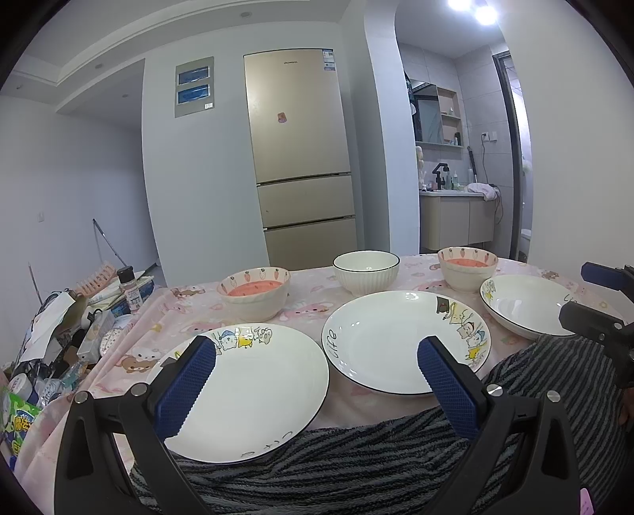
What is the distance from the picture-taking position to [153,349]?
0.983 feet

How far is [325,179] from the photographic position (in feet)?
4.124

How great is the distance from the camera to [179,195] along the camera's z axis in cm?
157.5

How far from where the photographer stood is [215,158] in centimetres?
155.0

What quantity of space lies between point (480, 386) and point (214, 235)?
1.892 m

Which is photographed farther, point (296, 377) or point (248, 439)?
point (296, 377)

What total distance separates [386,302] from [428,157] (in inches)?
77.85

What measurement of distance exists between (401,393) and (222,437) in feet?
0.538

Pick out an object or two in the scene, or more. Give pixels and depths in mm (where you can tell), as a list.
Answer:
- gold fridge [301, 159]: 1199 mm
- white ribbed bowl [367, 269]
- striped grey cloth [396, 456]: 118 mm

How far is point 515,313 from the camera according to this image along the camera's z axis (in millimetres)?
272

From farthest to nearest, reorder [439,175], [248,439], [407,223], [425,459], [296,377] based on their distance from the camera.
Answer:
[439,175] → [407,223] → [296,377] → [248,439] → [425,459]

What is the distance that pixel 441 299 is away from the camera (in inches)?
12.44

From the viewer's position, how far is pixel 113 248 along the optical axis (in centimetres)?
228.2

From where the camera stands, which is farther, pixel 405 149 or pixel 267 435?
pixel 405 149

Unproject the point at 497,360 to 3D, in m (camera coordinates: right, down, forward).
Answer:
(0.212, 0.109, 0.211)

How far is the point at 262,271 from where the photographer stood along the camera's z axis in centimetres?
43.7

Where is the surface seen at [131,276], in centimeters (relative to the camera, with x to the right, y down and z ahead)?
(-38.4, 1.9, 39.7)

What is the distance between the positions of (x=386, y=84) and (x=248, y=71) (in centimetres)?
85.0
